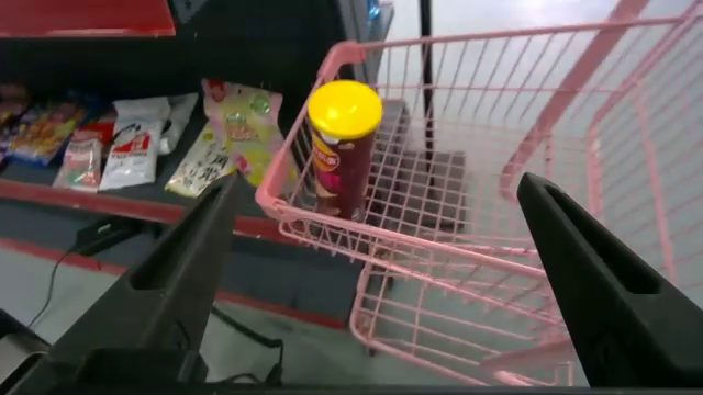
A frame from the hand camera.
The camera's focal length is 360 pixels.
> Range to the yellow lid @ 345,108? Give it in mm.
326 mm
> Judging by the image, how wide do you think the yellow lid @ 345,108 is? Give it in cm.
6.7 cm
